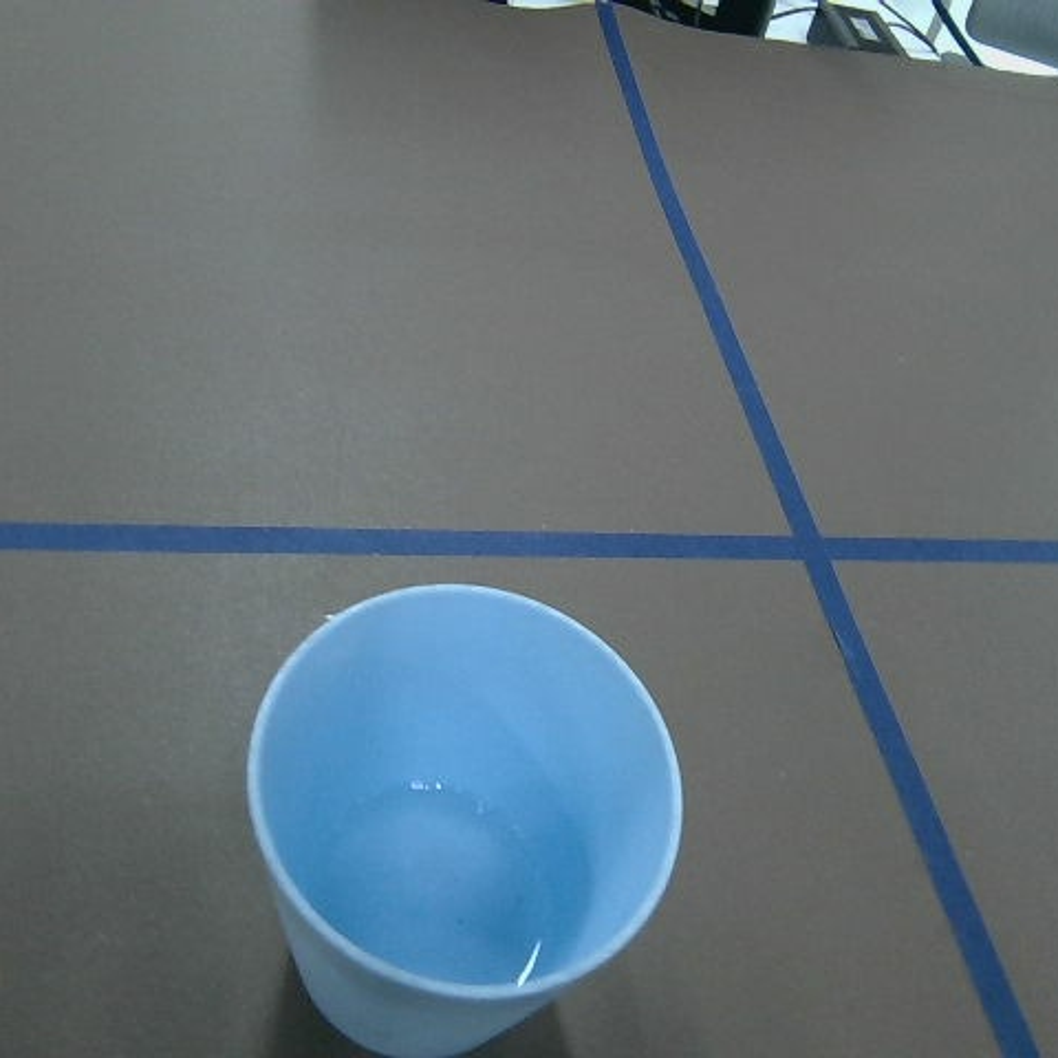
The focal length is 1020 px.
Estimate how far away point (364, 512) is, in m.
0.320
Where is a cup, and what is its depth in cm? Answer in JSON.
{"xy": [468, 776], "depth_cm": 24.2}
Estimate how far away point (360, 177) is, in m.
0.439
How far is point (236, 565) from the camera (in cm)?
29.9
